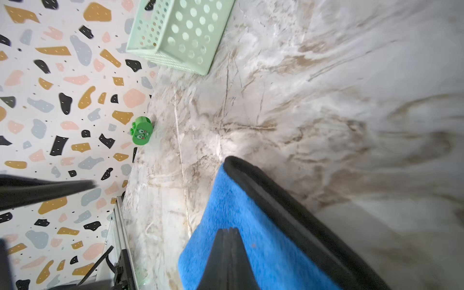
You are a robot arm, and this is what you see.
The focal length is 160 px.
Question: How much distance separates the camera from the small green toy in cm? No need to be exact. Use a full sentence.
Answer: Looking through the camera, the small green toy is about 39 centimetres away.

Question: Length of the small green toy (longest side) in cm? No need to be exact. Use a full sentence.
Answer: End to end, the small green toy spans about 7 centimetres.

